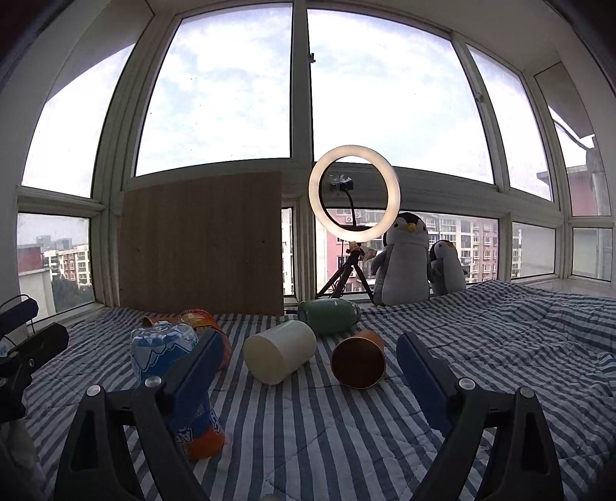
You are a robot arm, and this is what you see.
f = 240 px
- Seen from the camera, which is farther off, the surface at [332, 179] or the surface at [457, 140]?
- the surface at [457, 140]
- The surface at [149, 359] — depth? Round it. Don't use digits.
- thirteen centimetres
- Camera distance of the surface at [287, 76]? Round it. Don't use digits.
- sixty-five centimetres
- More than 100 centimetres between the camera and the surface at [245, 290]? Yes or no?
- no
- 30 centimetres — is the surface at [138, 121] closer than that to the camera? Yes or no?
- no
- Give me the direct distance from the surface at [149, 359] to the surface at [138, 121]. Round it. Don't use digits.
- ninety-three centimetres
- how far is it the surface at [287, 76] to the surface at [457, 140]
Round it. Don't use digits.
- seventy-three centimetres
